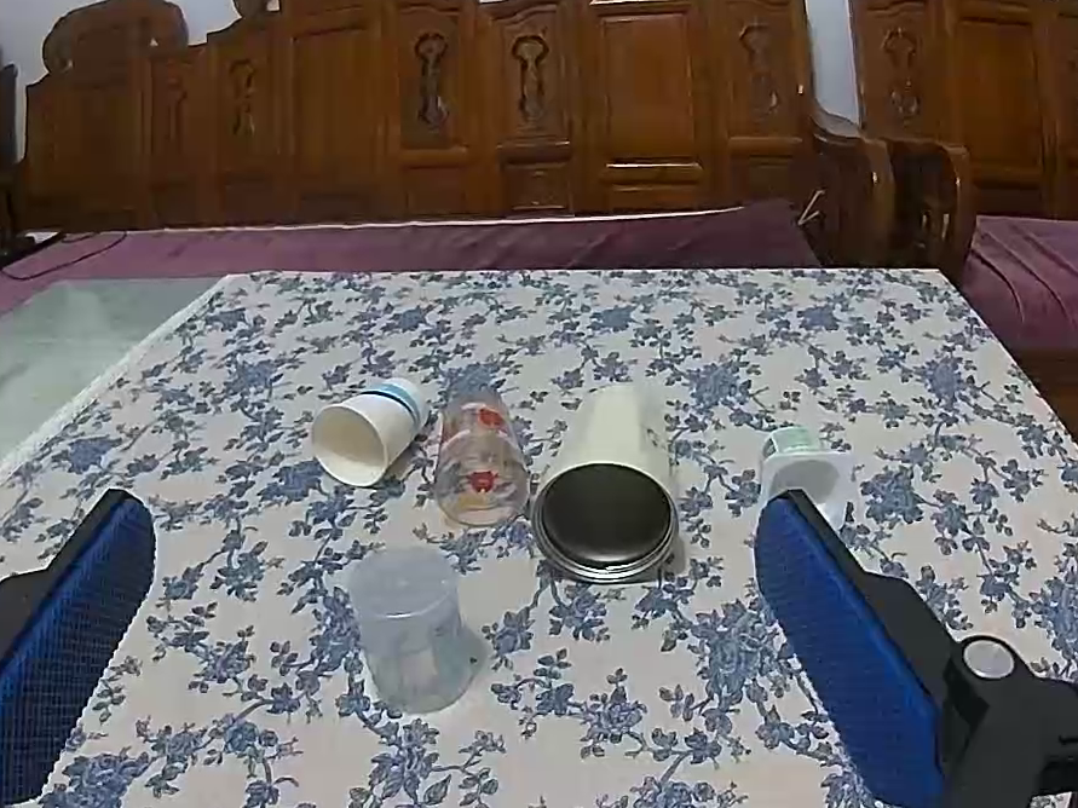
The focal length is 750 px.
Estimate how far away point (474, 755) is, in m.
0.335
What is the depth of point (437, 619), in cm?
34.6
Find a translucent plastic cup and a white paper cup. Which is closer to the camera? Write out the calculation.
Translucent plastic cup: pixel (414, 642), depth ≈ 34.4 cm
White paper cup: pixel (361, 436), depth ≈ 56.4 cm
Comparison: 34.4 < 56.4
Answer: translucent plastic cup
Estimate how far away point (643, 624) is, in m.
0.407
